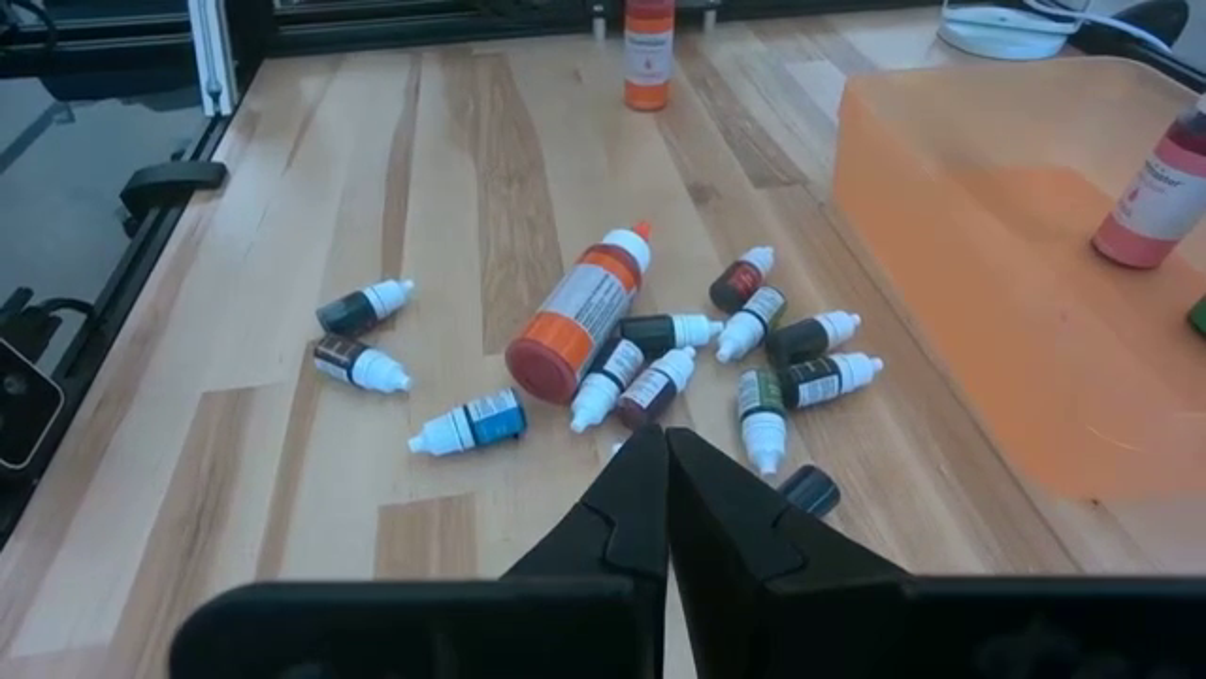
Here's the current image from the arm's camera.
(1) After applying np.flipud to the image, which would appear higher, the pink-capped bottle seen at 1157,214 or the larger red-orange bottle seen at 637,66?
Solution: the pink-capped bottle
(2) Quick one: tapping the pink-capped bottle seen at 1157,214 to move it farther from the larger red-orange bottle seen at 637,66. right or left side, as seen in the image?
Solution: left
(3) If someone said the larger red-orange bottle seen at 637,66 is farther from the camera than the white cap seen at 764,427, would they be right or wrong?
Solution: right
(4) In the camera's view, should the gripper head left or right to get from the orange-tipped bottle seen at 554,347 to the white cap seen at 764,427?
Solution: right
(5) Starting at the pink-capped bottle seen at 1157,214 and applying the offset to the larger red-orange bottle seen at 637,66 twice, on which side of the larger red-orange bottle seen at 637,66 do you land, left or right?
Solution: left
